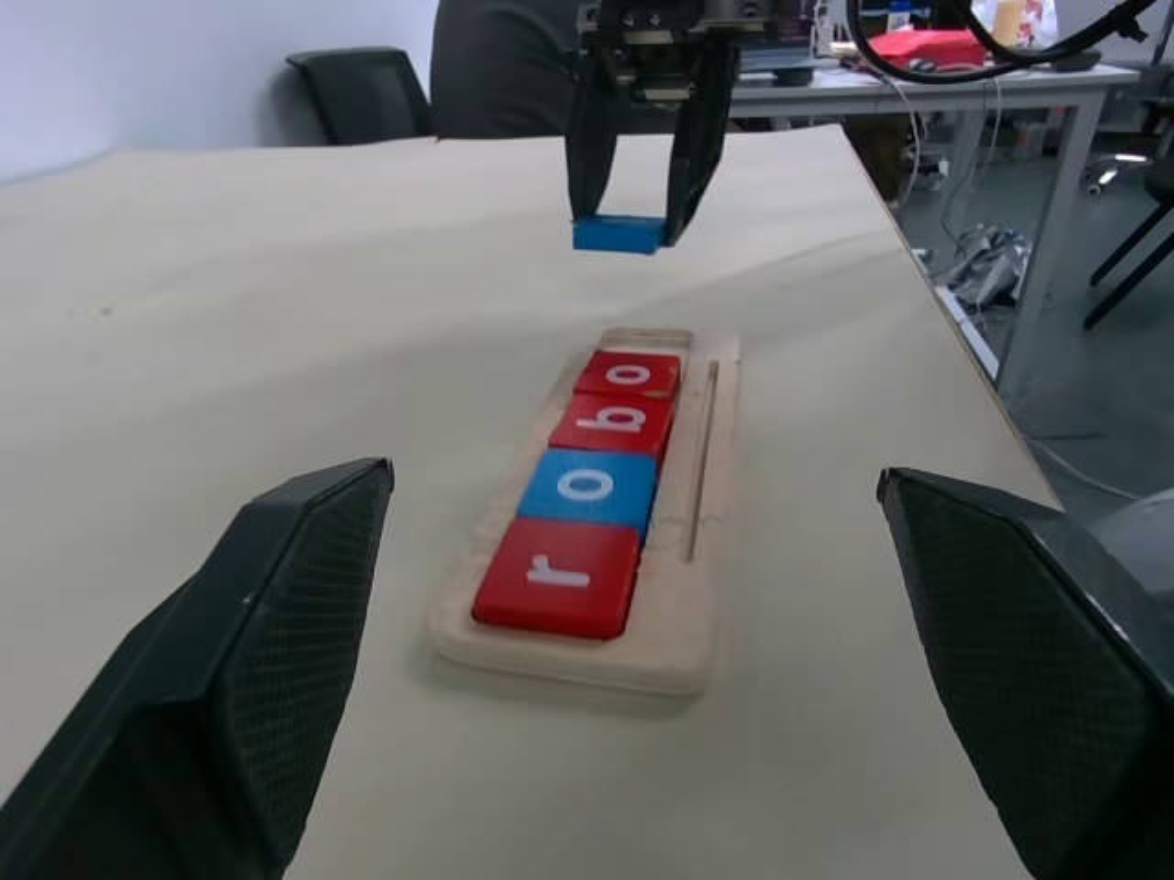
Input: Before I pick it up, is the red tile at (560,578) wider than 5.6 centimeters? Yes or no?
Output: no
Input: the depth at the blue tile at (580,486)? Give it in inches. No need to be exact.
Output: 7 inches
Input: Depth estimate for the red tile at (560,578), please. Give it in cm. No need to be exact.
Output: 14 centimeters
